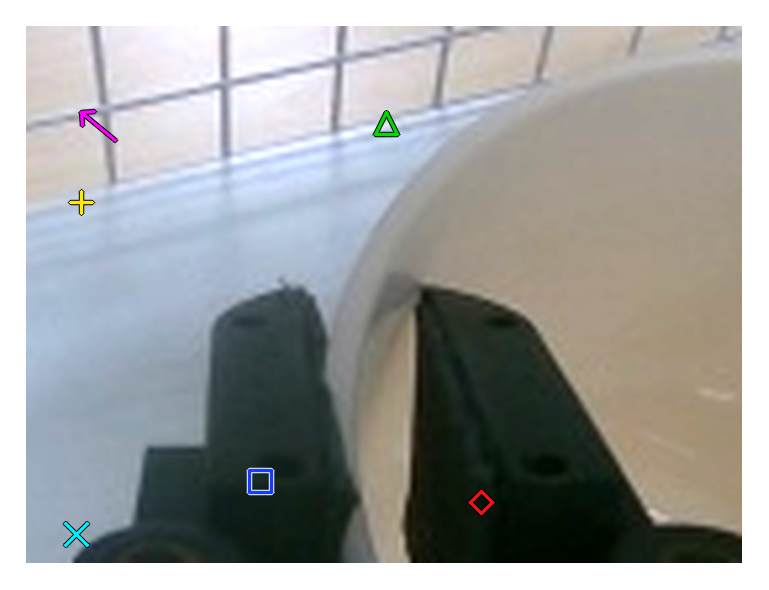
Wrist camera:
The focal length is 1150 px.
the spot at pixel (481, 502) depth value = 81 mm
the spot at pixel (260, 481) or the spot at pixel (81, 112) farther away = the spot at pixel (81, 112)
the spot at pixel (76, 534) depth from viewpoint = 183 mm
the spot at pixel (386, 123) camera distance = 255 mm
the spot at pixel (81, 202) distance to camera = 232 mm
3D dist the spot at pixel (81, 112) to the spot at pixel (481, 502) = 164 mm
